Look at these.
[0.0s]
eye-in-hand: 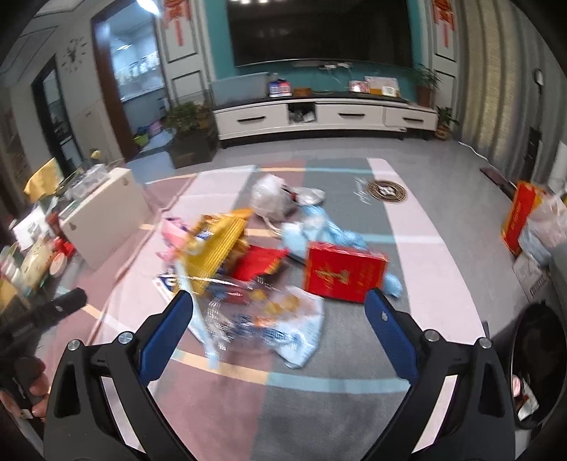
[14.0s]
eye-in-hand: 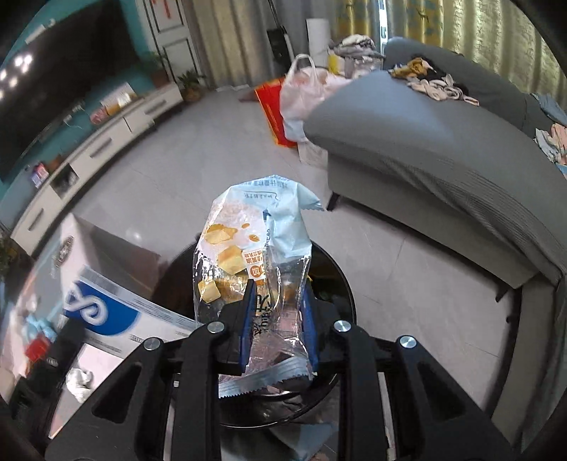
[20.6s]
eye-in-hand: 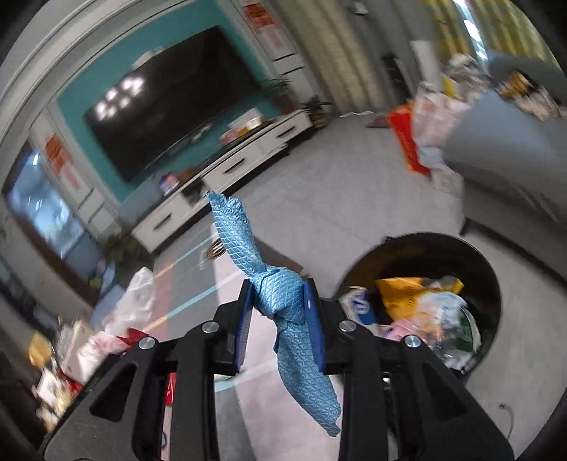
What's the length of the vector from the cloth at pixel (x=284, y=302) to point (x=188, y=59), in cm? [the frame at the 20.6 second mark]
238.6

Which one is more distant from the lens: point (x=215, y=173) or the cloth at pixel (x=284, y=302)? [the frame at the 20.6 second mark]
point (x=215, y=173)

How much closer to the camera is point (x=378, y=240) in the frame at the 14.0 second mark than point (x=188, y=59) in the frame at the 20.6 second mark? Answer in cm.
82.6

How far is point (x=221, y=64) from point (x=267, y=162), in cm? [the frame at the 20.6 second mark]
116.7

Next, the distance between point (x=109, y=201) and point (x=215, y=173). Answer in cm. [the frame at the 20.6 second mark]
118.7

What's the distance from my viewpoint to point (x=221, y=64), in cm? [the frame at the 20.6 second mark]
166.1

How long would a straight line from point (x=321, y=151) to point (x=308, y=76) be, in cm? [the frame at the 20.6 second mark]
115.8

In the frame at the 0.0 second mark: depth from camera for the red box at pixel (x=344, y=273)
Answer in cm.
22.4

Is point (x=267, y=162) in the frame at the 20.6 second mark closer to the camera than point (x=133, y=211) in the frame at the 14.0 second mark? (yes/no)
no

